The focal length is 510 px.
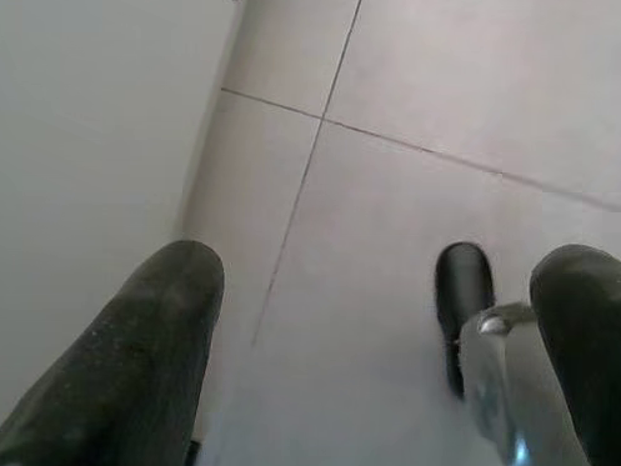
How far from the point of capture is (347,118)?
0.63m

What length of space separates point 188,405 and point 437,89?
59.4 centimetres

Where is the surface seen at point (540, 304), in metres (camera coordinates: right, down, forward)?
(0.045, 0.014, 0.096)

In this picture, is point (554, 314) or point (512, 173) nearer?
point (554, 314)

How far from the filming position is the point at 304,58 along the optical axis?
643mm

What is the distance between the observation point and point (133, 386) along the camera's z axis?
0.06 meters

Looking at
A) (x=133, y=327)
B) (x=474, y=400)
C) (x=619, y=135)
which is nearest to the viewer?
(x=133, y=327)

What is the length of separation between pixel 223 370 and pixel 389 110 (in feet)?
1.29

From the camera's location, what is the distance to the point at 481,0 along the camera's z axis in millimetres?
603

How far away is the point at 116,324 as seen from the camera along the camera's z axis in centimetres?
7.2

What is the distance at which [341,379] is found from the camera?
64.1 cm

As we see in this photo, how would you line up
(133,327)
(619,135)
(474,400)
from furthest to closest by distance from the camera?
(619,135) → (474,400) → (133,327)

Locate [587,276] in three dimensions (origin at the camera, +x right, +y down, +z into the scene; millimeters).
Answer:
(48, 8, 85)

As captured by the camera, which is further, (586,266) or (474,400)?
(474,400)

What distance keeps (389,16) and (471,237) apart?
288mm

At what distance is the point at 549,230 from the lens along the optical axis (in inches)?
23.50

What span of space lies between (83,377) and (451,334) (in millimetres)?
592

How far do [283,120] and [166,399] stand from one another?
23.83 inches

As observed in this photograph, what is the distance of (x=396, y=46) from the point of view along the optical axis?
0.62 m

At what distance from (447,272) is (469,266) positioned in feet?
0.09

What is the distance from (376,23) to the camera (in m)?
0.63

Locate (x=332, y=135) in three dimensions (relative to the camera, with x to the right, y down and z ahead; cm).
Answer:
(2.9, -12.2, 64.2)
